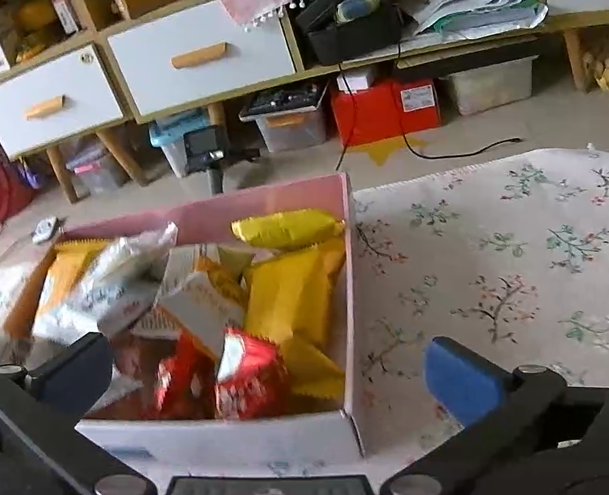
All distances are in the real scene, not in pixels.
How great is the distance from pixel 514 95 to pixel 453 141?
0.207 m

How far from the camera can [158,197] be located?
44.88 inches

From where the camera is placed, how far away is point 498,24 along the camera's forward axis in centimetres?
86.6

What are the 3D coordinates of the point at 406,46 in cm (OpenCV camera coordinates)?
(20.4, -39.1, 92.0)

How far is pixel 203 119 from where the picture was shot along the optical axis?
1.086 meters

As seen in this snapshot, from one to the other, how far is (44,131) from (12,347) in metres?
0.965

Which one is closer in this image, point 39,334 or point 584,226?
point 39,334

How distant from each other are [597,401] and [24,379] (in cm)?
11.2

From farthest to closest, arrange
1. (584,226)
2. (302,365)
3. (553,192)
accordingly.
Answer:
1. (553,192)
2. (584,226)
3. (302,365)

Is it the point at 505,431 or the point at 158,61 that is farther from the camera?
the point at 158,61

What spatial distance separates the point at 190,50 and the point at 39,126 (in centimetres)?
41.9

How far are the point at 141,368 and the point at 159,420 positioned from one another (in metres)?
0.048

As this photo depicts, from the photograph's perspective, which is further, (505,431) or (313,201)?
(313,201)

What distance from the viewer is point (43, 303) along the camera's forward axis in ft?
1.064

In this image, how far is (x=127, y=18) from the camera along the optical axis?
0.900 meters

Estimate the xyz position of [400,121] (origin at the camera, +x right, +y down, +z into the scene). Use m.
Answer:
(0.206, -0.266, 1.039)

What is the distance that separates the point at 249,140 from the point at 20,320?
0.866 metres

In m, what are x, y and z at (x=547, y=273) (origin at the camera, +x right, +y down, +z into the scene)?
(0.152, 0.017, 0.289)

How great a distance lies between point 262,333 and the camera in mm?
251

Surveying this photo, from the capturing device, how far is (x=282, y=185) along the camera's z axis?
35.7 centimetres

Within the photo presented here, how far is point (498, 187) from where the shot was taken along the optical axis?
0.362 meters

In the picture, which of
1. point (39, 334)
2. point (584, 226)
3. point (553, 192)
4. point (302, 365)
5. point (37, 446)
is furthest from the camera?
point (553, 192)

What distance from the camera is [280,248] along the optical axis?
1.004 ft
